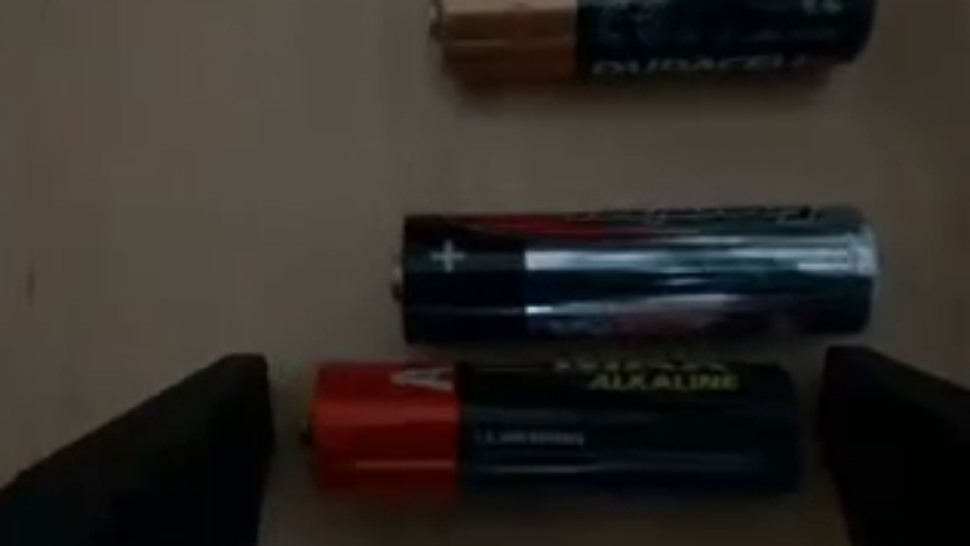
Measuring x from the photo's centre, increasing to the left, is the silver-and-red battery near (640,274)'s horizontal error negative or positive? negative
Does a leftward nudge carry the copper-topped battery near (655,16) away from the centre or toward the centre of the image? toward the centre
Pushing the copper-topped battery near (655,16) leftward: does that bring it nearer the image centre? yes
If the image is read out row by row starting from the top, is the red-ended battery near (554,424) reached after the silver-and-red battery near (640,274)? yes
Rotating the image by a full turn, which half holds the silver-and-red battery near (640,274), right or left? right
